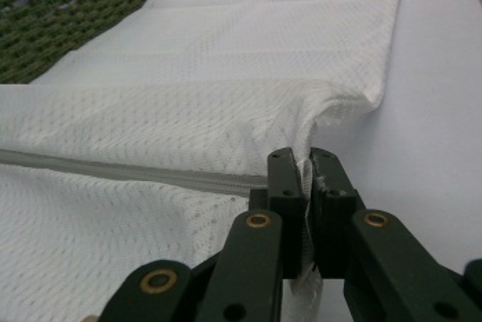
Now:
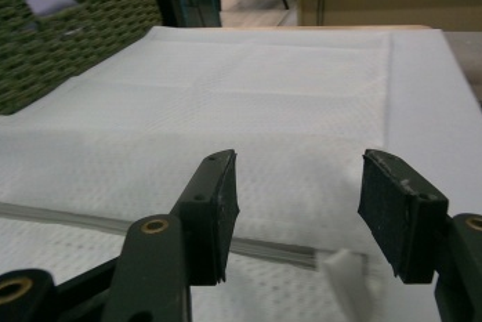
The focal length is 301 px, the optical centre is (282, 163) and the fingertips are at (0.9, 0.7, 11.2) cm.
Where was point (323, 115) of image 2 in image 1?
[319, 68]
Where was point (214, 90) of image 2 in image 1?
[208, 53]
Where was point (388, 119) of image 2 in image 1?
[390, 67]
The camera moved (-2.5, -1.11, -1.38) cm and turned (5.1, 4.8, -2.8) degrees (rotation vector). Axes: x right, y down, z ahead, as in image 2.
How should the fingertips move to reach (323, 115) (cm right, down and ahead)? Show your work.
In image 1: (319, 68)
Lens distortion: small
Without the rotation = (319, 68) rotated by (-5.1, -4.8, 2.8) degrees = (297, 99)
Parallax in x = 297 - 323 = -26 px
Pixels from centre = 297 - 282 = 15 px
Depth = (focal length · move right - pixels from centre · move ahead) / parallax = (301 · (-2.5) - 15 · (-1.38)) / (-26) = (-752.5 - (-20.7)) / (-26) = -731.8 / (-26) = 28.1 cm
Right of the camera = (x - centre x) · depth / focal length = (323 - 282) · 28.1 / 301 = 3.8 cm
Down from the camera = (y - centre y) · depth / focal length = (115 - 163) · 28.1 / 301 = -4.5 cm
Offset = (right, down, depth) - fingertips = (3.8, -4.5, 28.1) - (0.9, 0.7, 11.2) = (2.9, -5.2, 16.9) cm
Between the fingers? no
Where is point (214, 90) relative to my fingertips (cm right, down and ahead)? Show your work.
In image 1: (208, 53)
Lens distortion: small
Without the rotation = (208, 53) rotated by (-5.1, -4.8, 2.8) degrees = (188, 76)
Parallax in x = 188 - 214 = -26 px
Pixels from centre = 188 - 282 = -94 px
Depth = (focal length · move right - pixels from centre · move ahead) / parallax = (301 · (-2.5) - (-94) · (-1.38)) / (-26) = (-752.5 - 129.72) / (-26) = -882.22 / (-26) = 33.9 cm
Right of the camera = (x - centre x) · depth / focal length = (214 - 282) · 33.9 / 301 = -7.7 cm
Down from the camera = (y - centre y) · depth / focal length = (90 - 163) · 33.9 / 301 = -8.2 cm
Offset = (right, down, depth) - fingertips = (-7.7, -8.2, 33.9) - (0.9, 0.7, 11.2) = (-8.6, -8.9, 22.7) cm
Between the fingers? no
